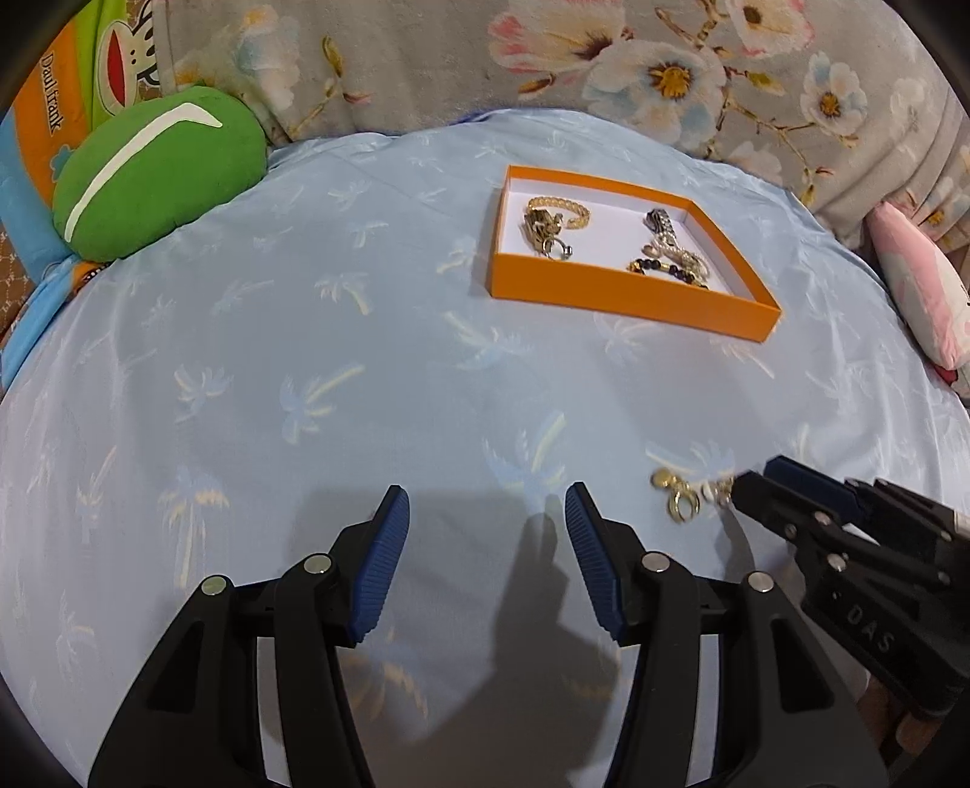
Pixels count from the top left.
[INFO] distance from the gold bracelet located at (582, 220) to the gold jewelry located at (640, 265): 7.5 centimetres
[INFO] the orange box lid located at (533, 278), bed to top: 2.8 centimetres
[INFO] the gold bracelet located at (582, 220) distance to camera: 30.1 centimetres
